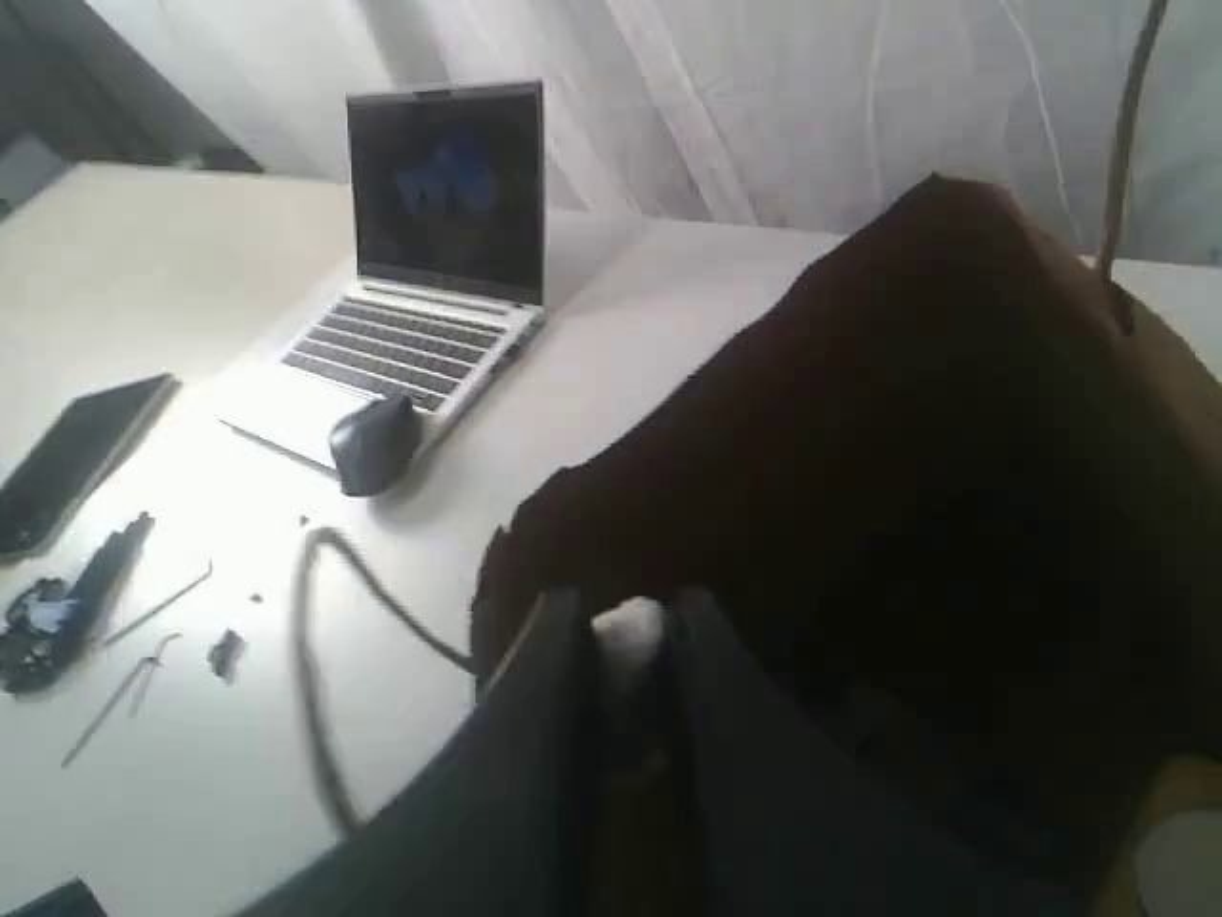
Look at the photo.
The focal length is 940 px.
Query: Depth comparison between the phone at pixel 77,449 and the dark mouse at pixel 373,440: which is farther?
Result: The phone
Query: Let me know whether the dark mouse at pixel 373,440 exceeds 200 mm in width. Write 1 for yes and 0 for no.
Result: 0
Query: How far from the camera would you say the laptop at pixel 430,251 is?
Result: 36.0 in
